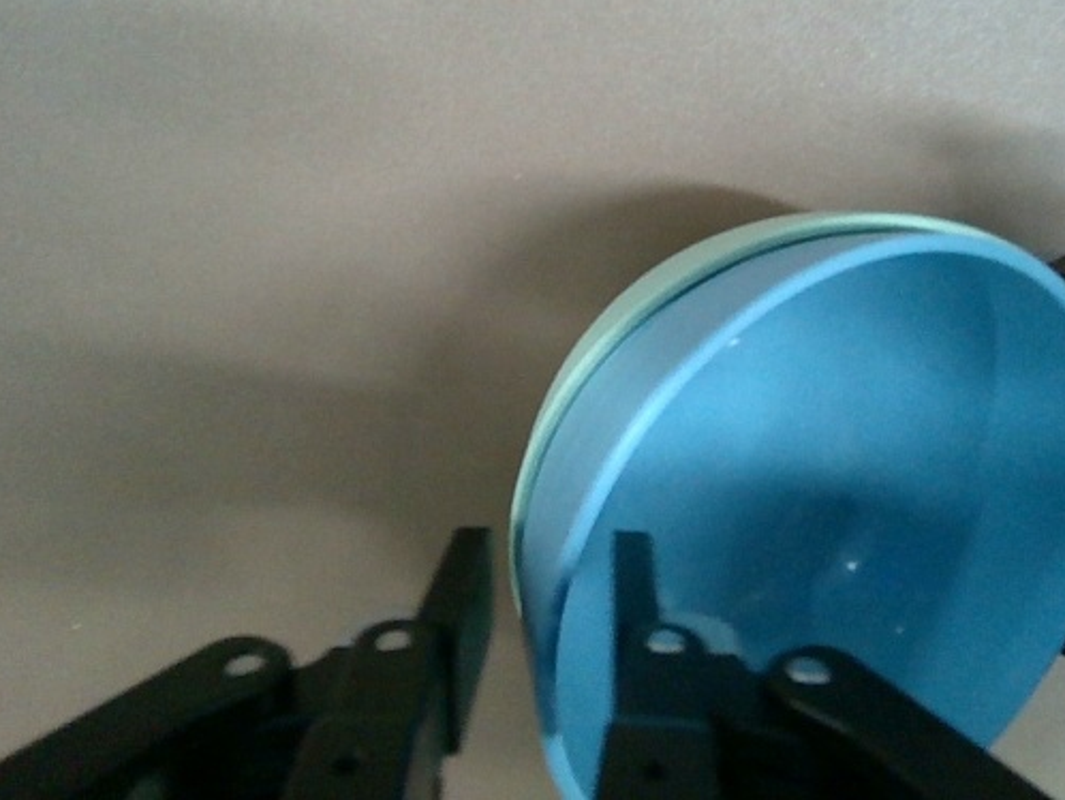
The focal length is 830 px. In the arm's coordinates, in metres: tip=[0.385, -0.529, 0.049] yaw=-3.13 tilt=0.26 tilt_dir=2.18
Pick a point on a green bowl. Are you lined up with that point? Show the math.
Green bowl: pixel (608, 332)
Where the gripper would land: (551, 609)
Error right in the picture ≈ 0.016 m
Error up in the picture ≈ 0.052 m
Picture right, in the arm's axes = (cos(yaw), sin(yaw)) = (cos(-3.13), sin(-3.13)) = (-1.000, -0.012)
Picture up, in the arm's axes = (-sin(yaw), cos(yaw)) = (0.012, -1.000)
Move = error right · picture right + error up · picture up = 0.016 · (-1.000, -0.012) + 0.052 · (0.012, -1.000) = (-0.015, -0.052) m
Target = tip + move = (0.385, -0.529) + (-0.015, -0.052) = (0.370, -0.581) m
Distance to move = √((-0.015)² + (-0.052)²) = 0.054 m
Lined up (within 0.02 m)? 0.054 ≥ 0.02, so no
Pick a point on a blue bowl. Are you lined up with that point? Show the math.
Blue bowl: pixel (875, 480)
Where the gripper would land: (551, 609)
Error right in the picture ≈ 0.088 m
Error up in the picture ≈ -0.002 m
Picture right, in the arm's axes = (cos(yaw), sin(yaw)) = (cos(-3.13), sin(-3.13)) = (-1.000, -0.012)
Picture up, in the arm's axes = (-sin(yaw), cos(yaw)) = (0.012, -1.000)
Move = error right · picture right + error up · picture up = 0.088 · (-1.000, -0.012) + (-0.002) · (0.012, -1.000) = (-0.088, 0.001) m
Target = tip + move = (0.385, -0.529) + (-0.088, 0.001) = (0.297, -0.528) m
Distance to move = √((-0.088)² + 0.001²) = 0.088 m
Lined up (within 0.02 m)? 0.088 ≥ 0.02, so no
